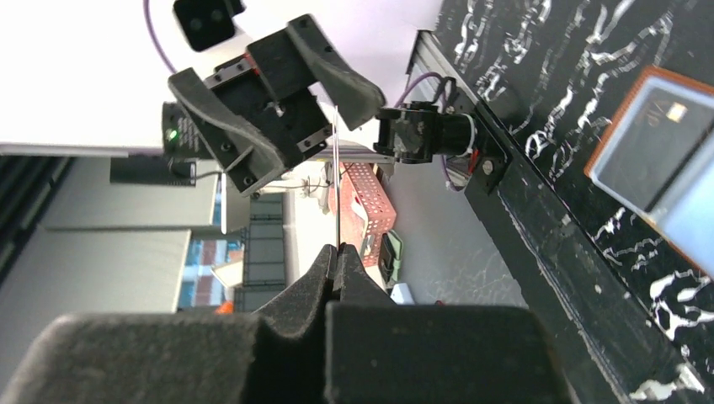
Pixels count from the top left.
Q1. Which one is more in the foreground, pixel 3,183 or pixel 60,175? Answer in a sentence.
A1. It's pixel 3,183.

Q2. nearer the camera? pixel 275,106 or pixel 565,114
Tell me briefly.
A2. Looks like pixel 275,106.

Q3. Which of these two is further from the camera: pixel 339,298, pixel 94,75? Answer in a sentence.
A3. I'd go with pixel 94,75.

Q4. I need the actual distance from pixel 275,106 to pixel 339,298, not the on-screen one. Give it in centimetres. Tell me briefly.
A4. approx 24.9 centimetres

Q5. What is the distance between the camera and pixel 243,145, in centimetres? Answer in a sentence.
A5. That's 25.6 centimetres.

